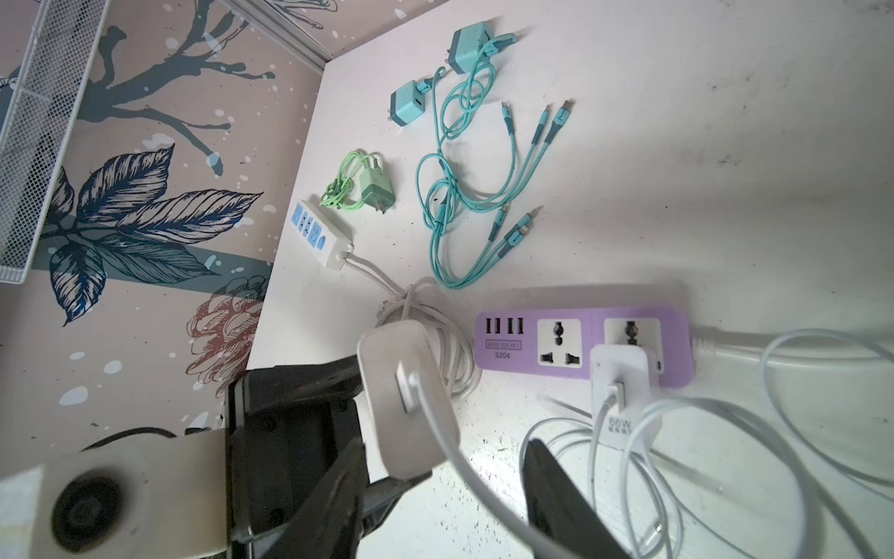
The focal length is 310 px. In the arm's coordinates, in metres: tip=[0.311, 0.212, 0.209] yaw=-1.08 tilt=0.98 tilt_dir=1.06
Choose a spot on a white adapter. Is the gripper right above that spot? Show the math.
White adapter: pixel (622, 365)
Going straight down, the gripper lands at: (442, 453)
Gap right in the picture ≈ 0.032 m
Gap up in the picture ≈ 0.026 m
Picture right, in the arm's axes = (cos(yaw), sin(yaw)) = (cos(-1.08), sin(-1.08)) = (0.471, -0.882)
Picture up, in the arm's axes = (-sin(yaw), cos(yaw)) = (0.882, 0.471)
Move = gap right * picture right + gap up * picture up = 0.032 * (0.471, -0.882) + 0.026 * (0.882, 0.471) = (0.038, -0.016) m
Goal = tip + move = (0.311, 0.212) + (0.038, -0.016) = (0.349, 0.196) m
Length of the move = sqrt(0.038^2 + (-0.016)^2) = 0.041 m
Lined up (within 0.02 m)? 0.041 >= 0.02, so no
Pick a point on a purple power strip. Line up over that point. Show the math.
Purple power strip: pixel (551, 352)
Going straight down, the gripper lands at: (442, 453)
Gap right in the picture ≈ -0.025 m (as if seen from straight overhead; perspective puts the point's pixel right of the landing spot)
Gap up in the picture ≈ 0.038 m
Picture right, in the arm's axes = (cos(yaw), sin(yaw)) = (cos(-1.08), sin(-1.08)) = (0.471, -0.882)
Picture up, in the arm's axes = (-sin(yaw), cos(yaw)) = (0.882, 0.471)
Move = gap right * picture right + gap up * picture up = -0.025 * (0.471, -0.882) + 0.038 * (0.882, 0.471) = (0.022, 0.040) m
Goal = tip + move = (0.311, 0.212) + (0.022, 0.040) = (0.333, 0.252) m
Length of the move = sqrt(0.022^2 + 0.040^2) = 0.046 m
Lined up to begin with (within 0.02 m)? 0.046 >= 0.02, so no
